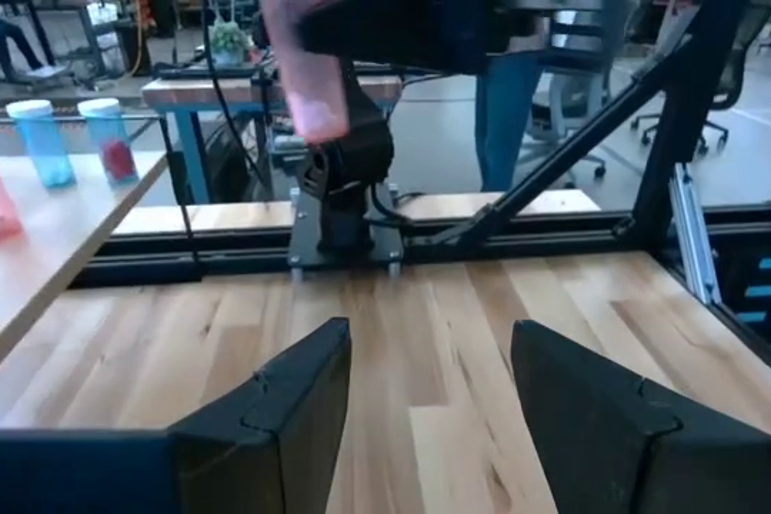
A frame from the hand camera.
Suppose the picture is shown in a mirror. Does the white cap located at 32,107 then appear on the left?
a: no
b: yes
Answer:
a
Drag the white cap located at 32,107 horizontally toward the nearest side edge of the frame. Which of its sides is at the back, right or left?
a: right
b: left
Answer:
a
